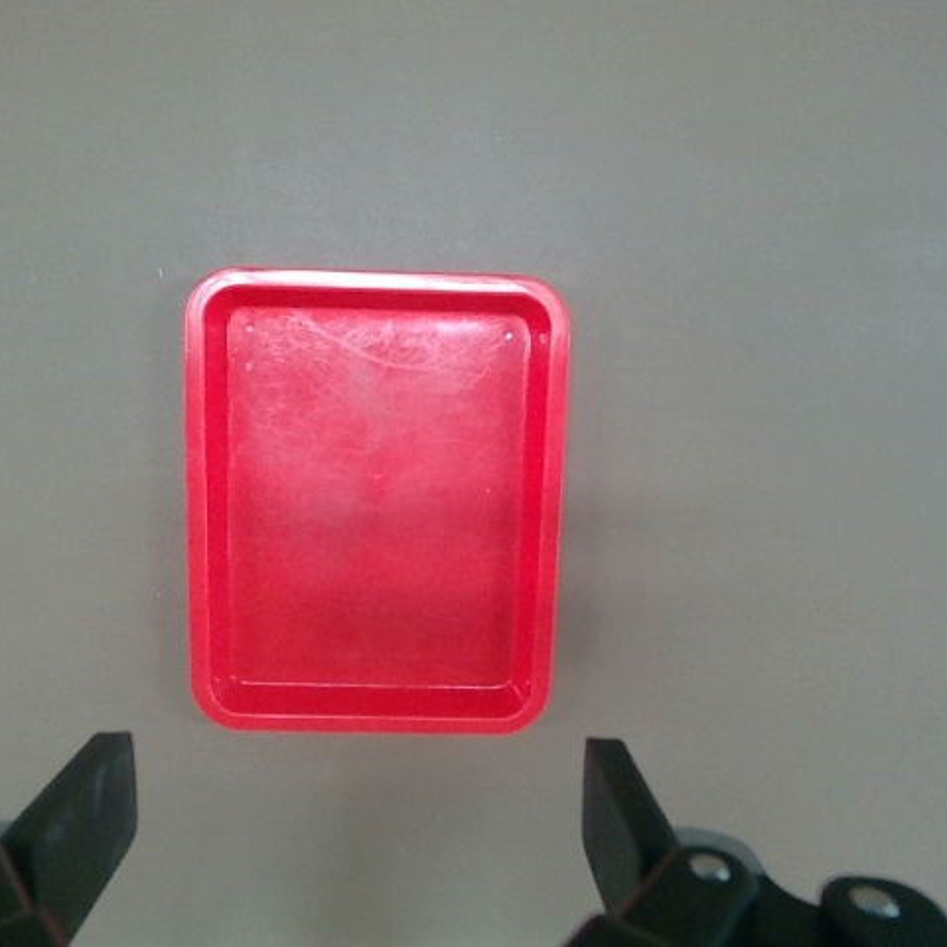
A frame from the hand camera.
Image vertical correction to aim the gripper at the red tray located at column 375, row 415:
up
depth of the red tray located at column 375, row 415:
56.0 centimetres
